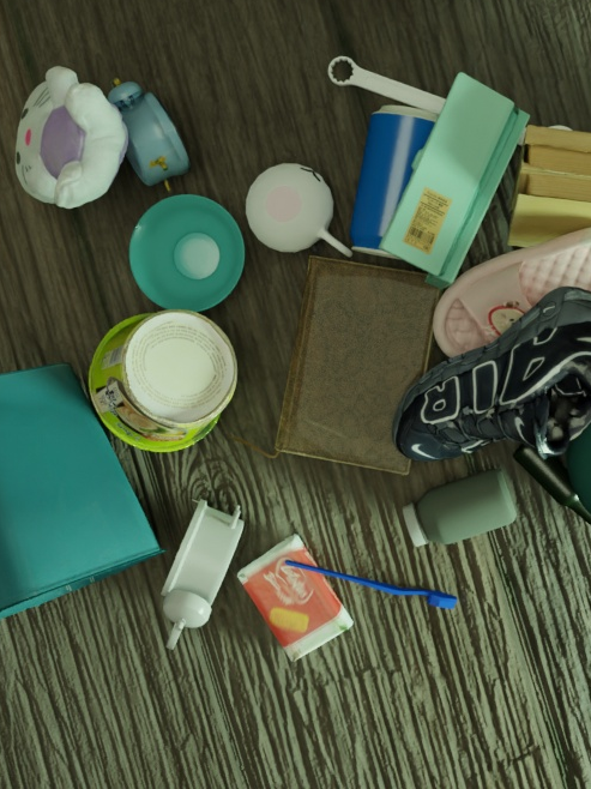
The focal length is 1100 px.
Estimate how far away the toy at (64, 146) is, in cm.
110.5
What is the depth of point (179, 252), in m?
1.135
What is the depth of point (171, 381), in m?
1.062
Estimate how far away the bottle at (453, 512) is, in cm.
113.2
